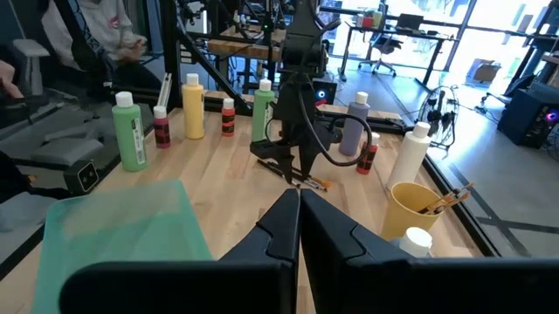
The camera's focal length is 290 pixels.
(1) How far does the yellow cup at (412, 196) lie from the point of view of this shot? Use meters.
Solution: About 0.477 m.
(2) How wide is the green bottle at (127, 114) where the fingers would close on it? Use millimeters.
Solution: About 50 mm.
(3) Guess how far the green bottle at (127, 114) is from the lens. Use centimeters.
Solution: About 53.3 cm.
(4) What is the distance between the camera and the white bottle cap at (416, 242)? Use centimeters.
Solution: About 28.4 cm.
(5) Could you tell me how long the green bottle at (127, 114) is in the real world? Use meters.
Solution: About 0.165 m.
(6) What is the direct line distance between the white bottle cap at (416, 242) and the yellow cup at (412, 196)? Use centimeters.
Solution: About 21.3 cm.
